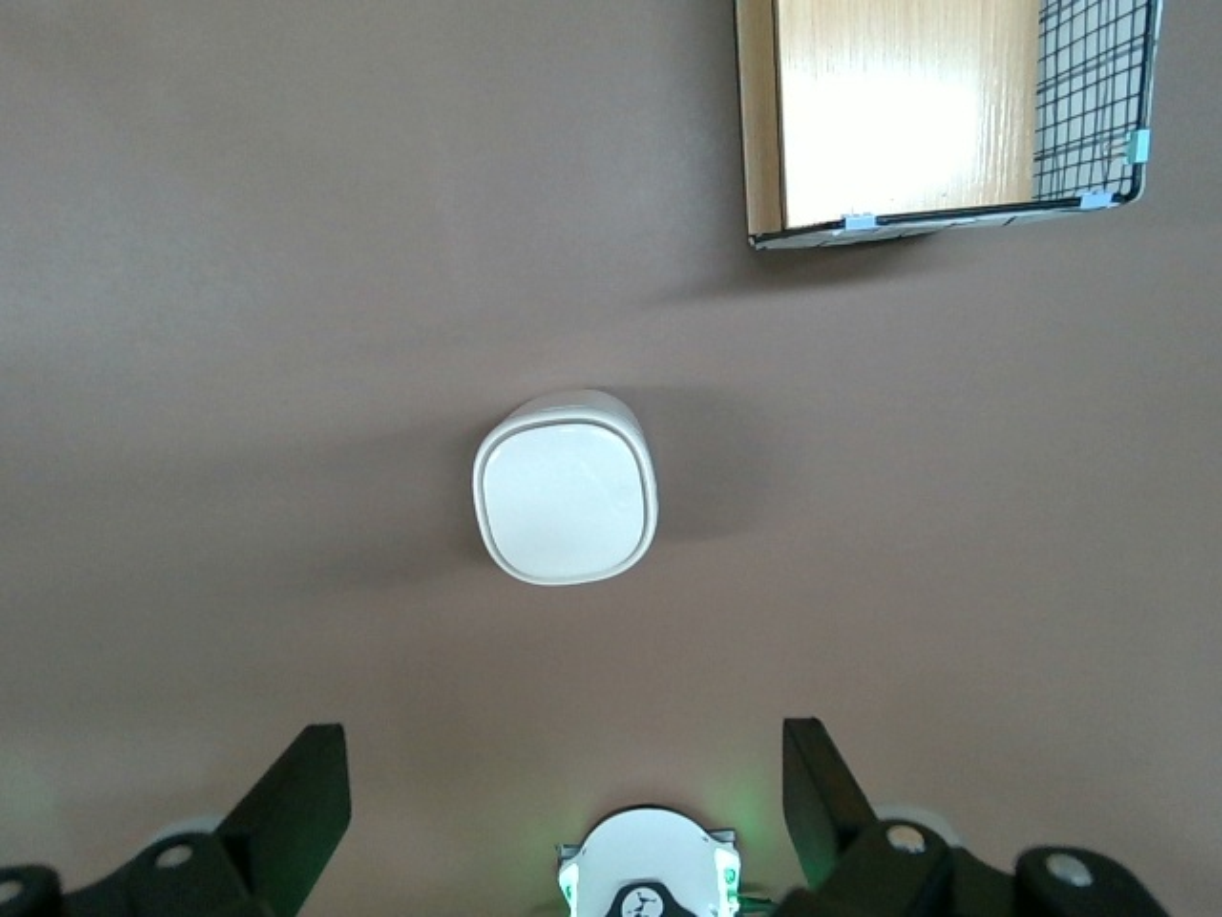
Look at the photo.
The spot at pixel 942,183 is 16.2 cm above the table.
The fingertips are 51.4 cm off the table.
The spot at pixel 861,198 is 16.1 cm above the table.
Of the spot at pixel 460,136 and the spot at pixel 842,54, the spot at pixel 460,136 is lower.
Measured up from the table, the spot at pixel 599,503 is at 14.1 cm.
